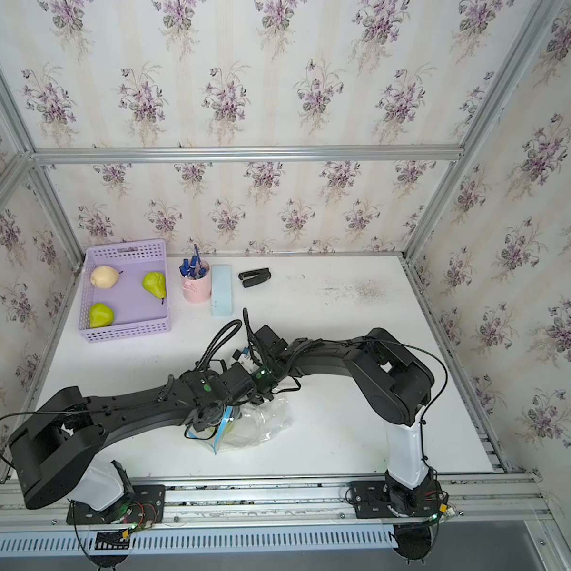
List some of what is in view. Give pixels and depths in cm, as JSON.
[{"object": "blue pens bundle", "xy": [194, 268], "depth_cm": 107.4}, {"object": "black stapler", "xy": [255, 276], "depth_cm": 113.4}]
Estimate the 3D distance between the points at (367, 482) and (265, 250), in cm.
77.6
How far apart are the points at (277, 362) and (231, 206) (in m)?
0.58
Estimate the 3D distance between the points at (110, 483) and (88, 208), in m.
0.83
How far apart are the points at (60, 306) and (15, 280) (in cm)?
22.7
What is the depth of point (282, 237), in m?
1.23
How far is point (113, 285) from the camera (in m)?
1.11
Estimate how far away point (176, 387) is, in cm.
57.4
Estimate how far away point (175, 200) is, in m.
1.11
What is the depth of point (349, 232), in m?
1.22
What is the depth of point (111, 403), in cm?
48.1
